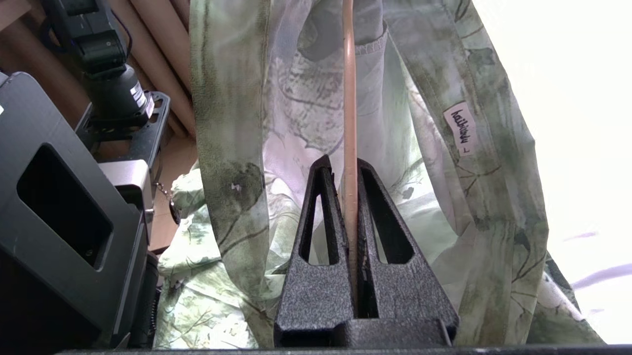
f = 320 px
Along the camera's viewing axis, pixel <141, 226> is 18.0 in out.
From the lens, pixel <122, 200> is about 16.3 in away.
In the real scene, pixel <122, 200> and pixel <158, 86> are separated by 43.7 in, point to point.
